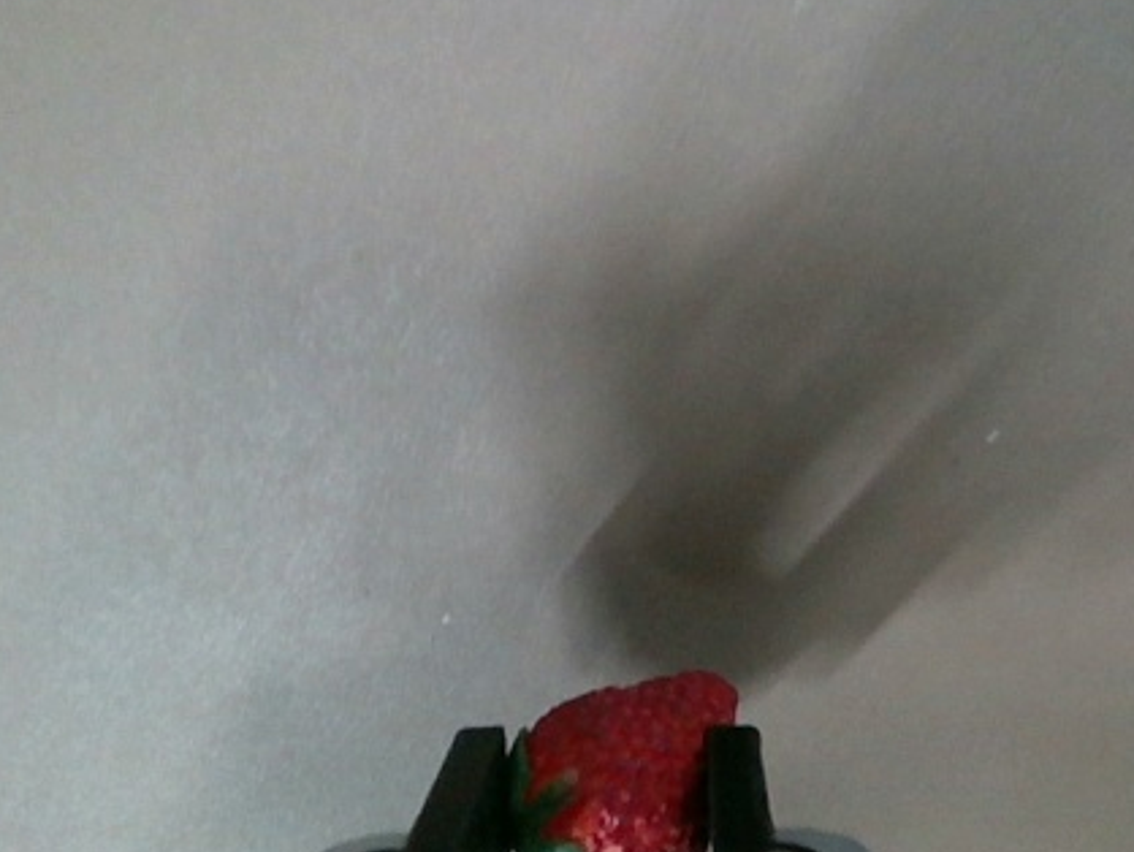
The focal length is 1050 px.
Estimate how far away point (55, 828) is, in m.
0.199
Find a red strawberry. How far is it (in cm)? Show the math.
Location: (611, 763)
Edge pixels: (514, 790), (704, 790)
Apparent size = 704 − 514 = 190 px
True size ≈ 2.6 cm
Depth = focal length × true size ÷ apparent size = 1050 × 2.6 ÷ 190 = 14.4 cm
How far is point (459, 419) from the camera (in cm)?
16.5
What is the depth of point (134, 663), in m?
0.185
